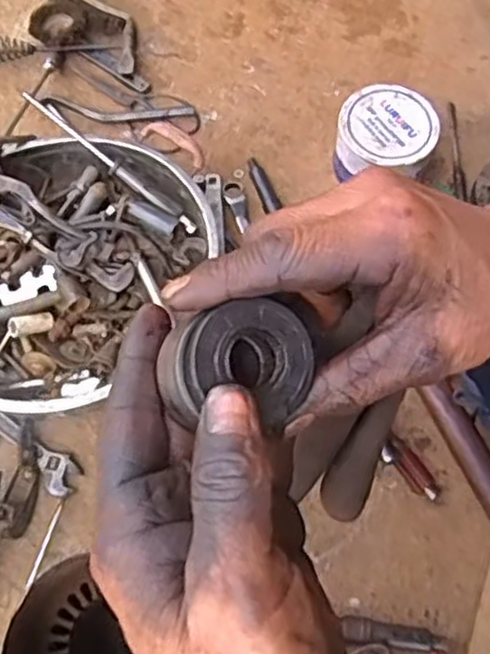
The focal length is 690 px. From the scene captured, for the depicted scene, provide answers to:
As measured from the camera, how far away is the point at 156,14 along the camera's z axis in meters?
1.010

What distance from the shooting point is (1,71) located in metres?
0.962

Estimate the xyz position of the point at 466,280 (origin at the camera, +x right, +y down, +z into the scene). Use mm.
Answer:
(81, -18, 245)

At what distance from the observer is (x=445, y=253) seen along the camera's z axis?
23.7 cm

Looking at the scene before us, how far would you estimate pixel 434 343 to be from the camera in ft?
0.833

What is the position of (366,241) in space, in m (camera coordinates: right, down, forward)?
(0.042, -0.030, 0.231)

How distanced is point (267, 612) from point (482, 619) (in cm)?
57.6

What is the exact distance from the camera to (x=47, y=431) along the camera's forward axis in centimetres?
78.9

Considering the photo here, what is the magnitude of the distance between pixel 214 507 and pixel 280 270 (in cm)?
7.8

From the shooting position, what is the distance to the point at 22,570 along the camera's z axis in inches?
29.71

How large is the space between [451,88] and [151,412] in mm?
845

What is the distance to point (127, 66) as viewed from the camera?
94.3cm

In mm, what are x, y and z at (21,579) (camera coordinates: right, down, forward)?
(-215, 236, 753)

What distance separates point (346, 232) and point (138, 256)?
0.546 meters

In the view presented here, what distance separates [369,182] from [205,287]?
0.237 ft

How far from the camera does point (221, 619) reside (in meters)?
0.209

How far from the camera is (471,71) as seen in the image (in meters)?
0.947
